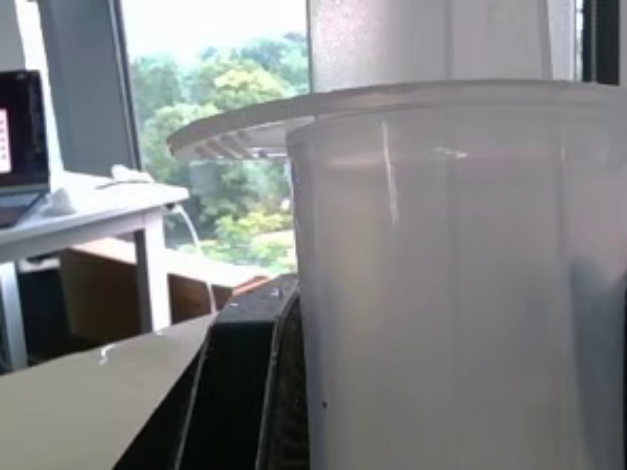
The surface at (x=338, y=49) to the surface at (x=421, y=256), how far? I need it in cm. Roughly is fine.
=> 3 cm.
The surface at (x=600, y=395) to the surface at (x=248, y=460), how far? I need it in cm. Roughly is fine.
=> 4 cm.
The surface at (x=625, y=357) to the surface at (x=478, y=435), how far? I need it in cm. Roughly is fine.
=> 2 cm.
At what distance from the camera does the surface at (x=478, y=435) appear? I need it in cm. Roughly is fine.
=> 8 cm.
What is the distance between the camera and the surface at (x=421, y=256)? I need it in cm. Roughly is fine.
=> 8 cm.
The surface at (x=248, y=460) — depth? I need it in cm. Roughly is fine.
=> 6 cm.
